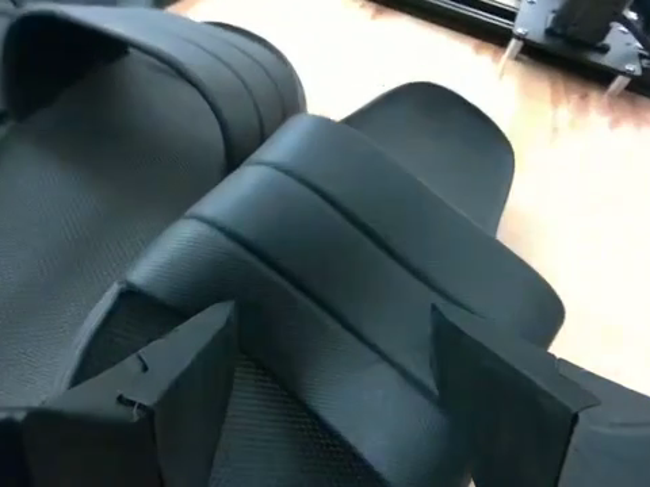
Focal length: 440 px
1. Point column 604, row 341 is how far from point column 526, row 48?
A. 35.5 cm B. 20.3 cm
A
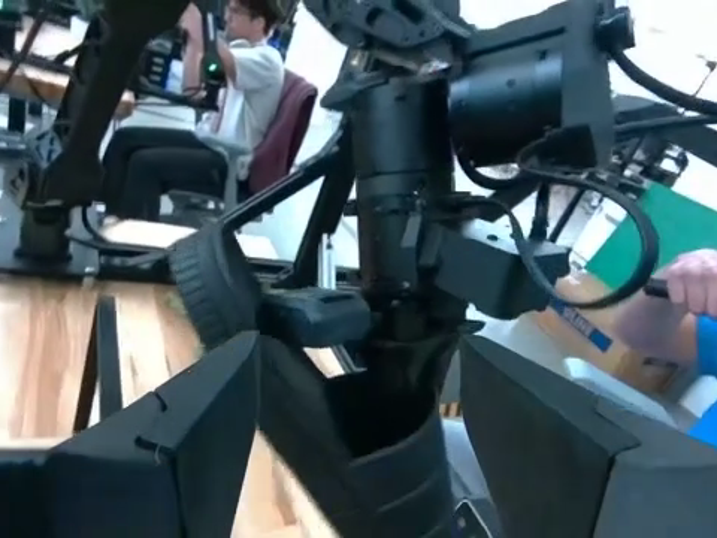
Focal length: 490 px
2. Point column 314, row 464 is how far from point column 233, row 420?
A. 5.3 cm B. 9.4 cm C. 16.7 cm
C
